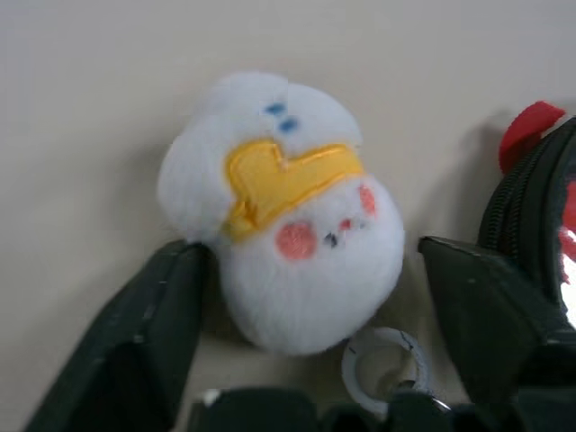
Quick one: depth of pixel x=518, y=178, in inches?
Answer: 4 inches.
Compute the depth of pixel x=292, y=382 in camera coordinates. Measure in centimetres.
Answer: 9 centimetres.
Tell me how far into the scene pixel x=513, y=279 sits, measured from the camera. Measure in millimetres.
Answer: 70 millimetres.
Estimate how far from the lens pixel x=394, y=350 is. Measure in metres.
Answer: 0.09 metres.
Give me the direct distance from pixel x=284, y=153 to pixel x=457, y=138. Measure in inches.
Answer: 3 inches.
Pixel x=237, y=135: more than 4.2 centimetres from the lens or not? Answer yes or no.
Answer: Yes.
